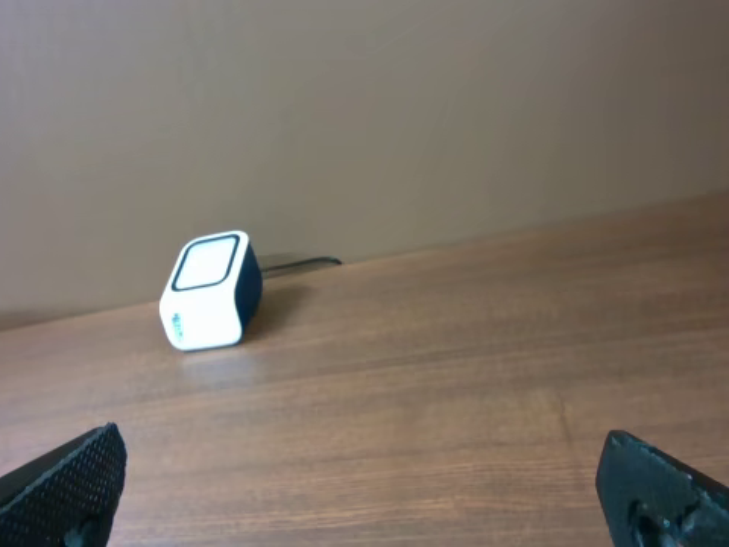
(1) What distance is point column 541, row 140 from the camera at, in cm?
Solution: 55.7 centimeters
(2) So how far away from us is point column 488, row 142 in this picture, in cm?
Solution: 56.3 centimeters
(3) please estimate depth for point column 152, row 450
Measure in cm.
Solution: 40.1 centimeters
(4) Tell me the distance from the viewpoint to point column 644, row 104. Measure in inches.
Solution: 20.9 inches
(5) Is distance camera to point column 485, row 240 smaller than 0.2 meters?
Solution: no
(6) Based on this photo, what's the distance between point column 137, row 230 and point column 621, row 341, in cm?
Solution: 57.9 centimeters
